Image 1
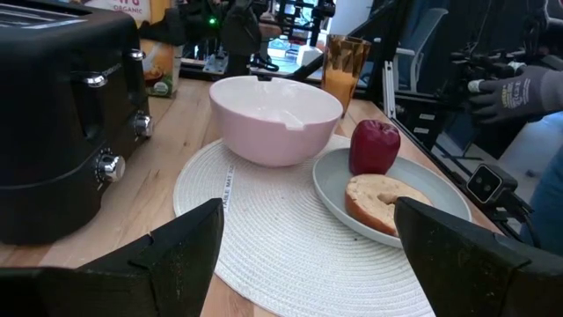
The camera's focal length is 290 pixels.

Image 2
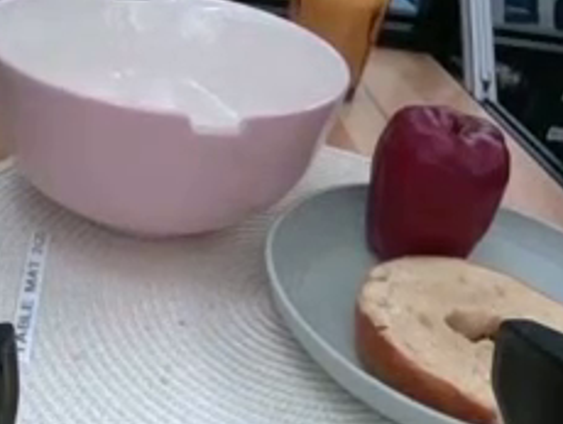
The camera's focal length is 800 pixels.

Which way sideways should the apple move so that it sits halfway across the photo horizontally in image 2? left
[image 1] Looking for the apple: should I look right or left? right
